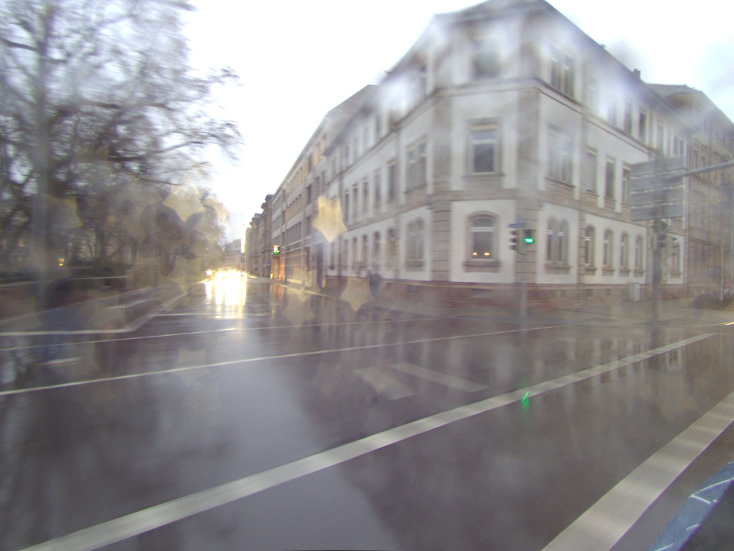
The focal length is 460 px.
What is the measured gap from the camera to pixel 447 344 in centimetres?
2002

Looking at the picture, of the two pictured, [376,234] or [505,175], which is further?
[376,234]

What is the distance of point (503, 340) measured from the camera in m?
19.4

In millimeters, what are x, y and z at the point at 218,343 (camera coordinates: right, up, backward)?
(-2890, -1275, -8693)

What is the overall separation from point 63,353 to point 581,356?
70.7 feet

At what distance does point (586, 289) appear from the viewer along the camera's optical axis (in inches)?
883

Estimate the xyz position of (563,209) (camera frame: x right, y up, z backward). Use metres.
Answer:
(8.80, 2.88, -21.00)

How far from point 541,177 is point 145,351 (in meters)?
17.1

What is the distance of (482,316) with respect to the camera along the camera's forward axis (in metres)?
17.0

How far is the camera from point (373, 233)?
2968cm

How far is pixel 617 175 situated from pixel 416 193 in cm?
1169

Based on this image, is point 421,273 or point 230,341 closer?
point 230,341

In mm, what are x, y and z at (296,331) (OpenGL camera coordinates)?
(-1697, -1291, -10817)

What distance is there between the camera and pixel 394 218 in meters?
25.9

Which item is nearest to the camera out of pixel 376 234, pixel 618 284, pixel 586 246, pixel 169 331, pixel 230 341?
pixel 230 341

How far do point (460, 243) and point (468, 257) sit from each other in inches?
27.8

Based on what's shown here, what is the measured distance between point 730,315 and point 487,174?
11085 mm

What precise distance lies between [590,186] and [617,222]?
3.78 meters

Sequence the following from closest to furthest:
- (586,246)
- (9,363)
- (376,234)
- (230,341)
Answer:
(9,363)
(230,341)
(586,246)
(376,234)

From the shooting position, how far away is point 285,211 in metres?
70.1

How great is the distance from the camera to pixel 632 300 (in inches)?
1042

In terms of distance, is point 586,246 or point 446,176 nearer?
point 446,176

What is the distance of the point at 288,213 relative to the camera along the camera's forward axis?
231ft
